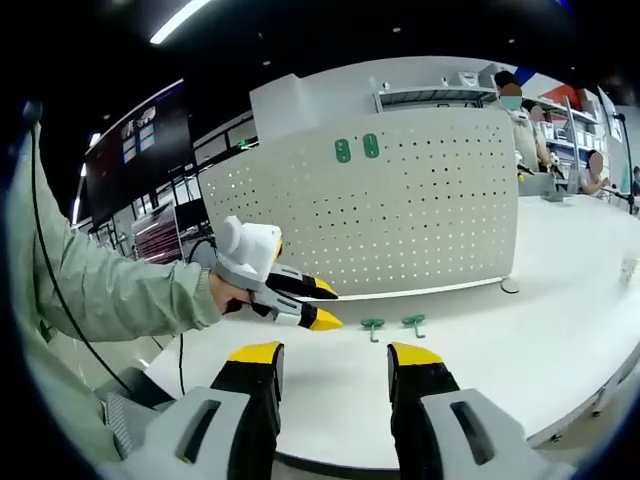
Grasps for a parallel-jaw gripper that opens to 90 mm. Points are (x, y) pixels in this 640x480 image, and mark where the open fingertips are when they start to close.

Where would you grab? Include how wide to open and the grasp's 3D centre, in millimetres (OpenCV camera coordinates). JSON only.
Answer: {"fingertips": [[396, 325], [430, 320]], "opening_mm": 65, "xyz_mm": [148, 141, 346]}

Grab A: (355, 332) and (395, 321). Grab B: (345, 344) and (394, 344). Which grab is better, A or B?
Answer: A

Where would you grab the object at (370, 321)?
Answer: [[350, 326], [395, 325]]

